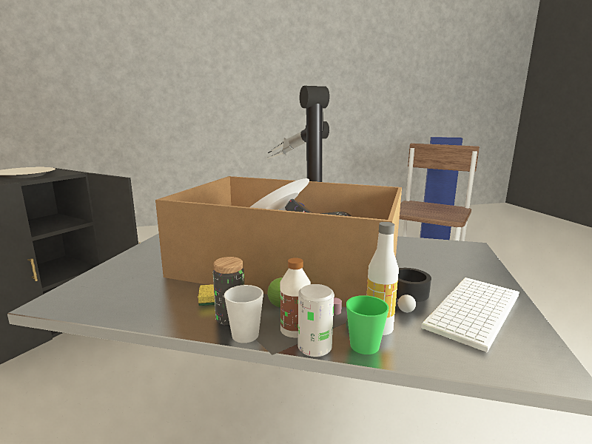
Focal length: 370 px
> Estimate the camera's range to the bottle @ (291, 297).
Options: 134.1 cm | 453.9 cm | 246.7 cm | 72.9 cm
72.9 cm
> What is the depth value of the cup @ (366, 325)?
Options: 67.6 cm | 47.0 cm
67.6 cm
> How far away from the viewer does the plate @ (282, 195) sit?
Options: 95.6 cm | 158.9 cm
95.6 cm
